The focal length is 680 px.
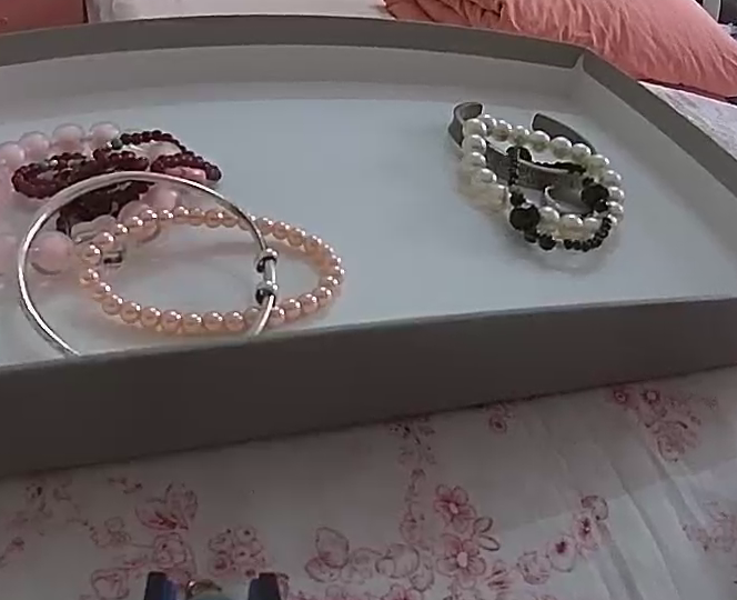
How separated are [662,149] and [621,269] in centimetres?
11.7

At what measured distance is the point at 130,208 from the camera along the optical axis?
19.3 cm

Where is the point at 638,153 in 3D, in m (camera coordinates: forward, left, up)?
(0.331, -0.142, 0.079)

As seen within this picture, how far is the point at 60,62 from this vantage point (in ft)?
0.862

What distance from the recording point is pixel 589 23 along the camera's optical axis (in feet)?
3.770

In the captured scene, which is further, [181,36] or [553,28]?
[553,28]

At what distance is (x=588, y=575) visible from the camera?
0.142m

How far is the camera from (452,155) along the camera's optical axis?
28.0cm

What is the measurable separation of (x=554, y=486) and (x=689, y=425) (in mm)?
60

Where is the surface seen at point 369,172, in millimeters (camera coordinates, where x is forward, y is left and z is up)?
(254, -1, 48)

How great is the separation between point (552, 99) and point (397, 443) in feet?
0.872

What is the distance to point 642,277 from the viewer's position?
0.241 meters

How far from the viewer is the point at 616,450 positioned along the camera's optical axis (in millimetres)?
173

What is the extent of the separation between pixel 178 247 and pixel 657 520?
0.508 ft

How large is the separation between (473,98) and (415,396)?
8.62 inches

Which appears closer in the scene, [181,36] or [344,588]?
[344,588]

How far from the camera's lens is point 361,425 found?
16.1 cm

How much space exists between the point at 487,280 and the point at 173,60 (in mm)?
170

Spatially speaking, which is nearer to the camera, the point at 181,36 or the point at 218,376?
the point at 218,376

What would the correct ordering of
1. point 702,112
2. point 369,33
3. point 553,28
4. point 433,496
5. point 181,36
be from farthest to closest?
point 553,28 > point 702,112 > point 369,33 > point 181,36 > point 433,496

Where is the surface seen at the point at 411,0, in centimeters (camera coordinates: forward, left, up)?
(144.1, -12.5, 67.6)

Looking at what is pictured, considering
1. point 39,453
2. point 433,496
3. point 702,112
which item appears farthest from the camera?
point 702,112

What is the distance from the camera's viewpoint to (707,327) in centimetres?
18.5
